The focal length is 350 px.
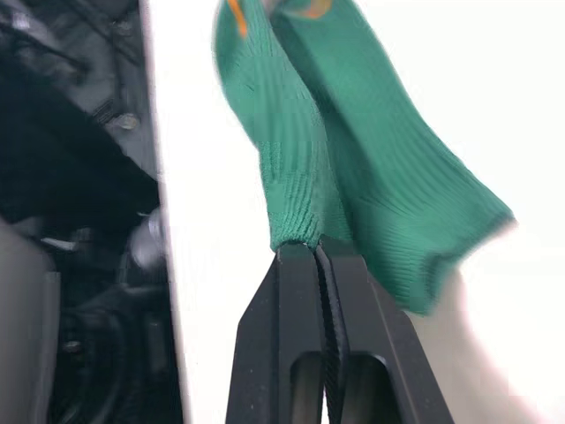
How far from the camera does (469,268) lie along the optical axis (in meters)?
0.133

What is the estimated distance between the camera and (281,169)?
11.3cm

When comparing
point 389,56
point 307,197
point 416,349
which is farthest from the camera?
point 389,56

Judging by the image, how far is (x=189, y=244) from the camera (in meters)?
0.207

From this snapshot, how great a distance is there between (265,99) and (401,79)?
0.268ft

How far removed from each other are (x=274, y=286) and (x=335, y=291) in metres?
0.012

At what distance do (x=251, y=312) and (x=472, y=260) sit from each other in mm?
106

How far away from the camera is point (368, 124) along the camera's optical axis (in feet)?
0.528

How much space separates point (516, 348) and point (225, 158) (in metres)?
0.173

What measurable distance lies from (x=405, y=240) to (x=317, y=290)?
73 mm

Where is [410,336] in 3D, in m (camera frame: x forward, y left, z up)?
(0.062, -0.023, -0.023)

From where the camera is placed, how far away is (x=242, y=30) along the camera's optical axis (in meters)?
0.185

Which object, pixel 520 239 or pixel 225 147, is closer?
pixel 520 239

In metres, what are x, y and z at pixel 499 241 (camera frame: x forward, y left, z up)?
(0.133, -0.085, -0.012)

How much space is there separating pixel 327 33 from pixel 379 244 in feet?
0.425

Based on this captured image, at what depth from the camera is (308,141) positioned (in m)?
0.120

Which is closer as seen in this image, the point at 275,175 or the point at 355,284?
the point at 355,284

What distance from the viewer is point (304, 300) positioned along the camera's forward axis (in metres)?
0.065

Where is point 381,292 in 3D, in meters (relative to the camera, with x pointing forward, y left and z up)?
(0.068, -0.020, -0.016)

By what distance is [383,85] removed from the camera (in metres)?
0.167

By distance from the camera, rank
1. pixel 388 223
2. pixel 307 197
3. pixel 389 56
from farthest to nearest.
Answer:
pixel 389 56 → pixel 388 223 → pixel 307 197

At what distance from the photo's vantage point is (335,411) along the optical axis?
0.063m

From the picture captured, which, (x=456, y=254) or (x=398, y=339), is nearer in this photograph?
(x=398, y=339)
